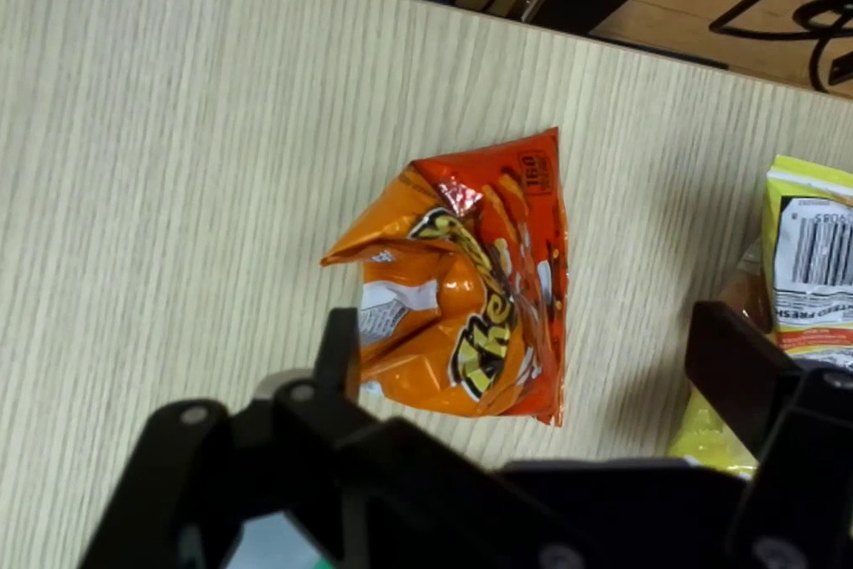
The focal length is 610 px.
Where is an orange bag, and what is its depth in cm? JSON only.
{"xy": [470, 291], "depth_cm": 20.0}
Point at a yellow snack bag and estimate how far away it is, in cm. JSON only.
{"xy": [849, 258], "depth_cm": 20.2}
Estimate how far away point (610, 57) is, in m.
0.248
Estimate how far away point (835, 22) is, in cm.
37.9
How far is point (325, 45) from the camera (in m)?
0.243
